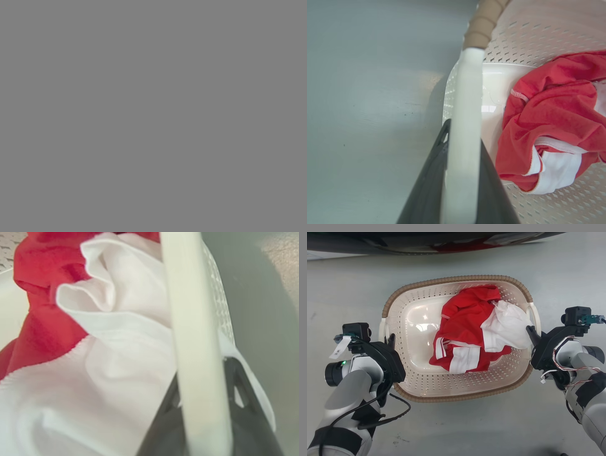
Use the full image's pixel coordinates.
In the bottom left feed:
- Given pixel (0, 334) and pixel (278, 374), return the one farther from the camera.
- Of pixel (0, 334) and pixel (278, 374), the one with the larger depth is pixel (0, 334).
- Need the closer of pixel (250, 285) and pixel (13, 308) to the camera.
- Of pixel (250, 285) and pixel (13, 308), nearest the camera position is pixel (250, 285).
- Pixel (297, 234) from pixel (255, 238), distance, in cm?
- The distance of pixel (297, 234) from pixel (255, 238) is about 2.8cm.
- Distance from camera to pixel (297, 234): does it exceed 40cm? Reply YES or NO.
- NO
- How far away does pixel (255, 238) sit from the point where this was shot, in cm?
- In this image, the depth of pixel (255, 238) is roughly 21.3cm.
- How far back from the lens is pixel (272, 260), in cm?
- The distance between the lens and pixel (272, 260) is 20.9cm.
